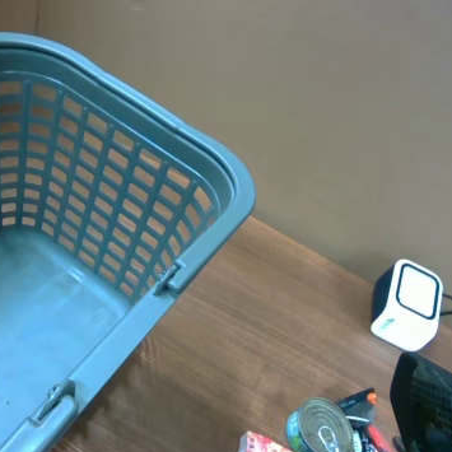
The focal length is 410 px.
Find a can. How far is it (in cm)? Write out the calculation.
Location: (317, 427)
Endpoints: (285, 428), (350, 428)
Size in pixels = 350 - 285 = 65 px
Real size ≈ 8.0 cm
Depth = focal length × real size / size in pixels = 410 × 8.0 / 65 = 50.5 cm
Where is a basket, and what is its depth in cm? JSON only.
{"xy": [12, 209], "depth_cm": 52.4}
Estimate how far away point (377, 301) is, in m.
0.700
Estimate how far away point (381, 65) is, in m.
0.579
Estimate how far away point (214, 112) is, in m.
0.720
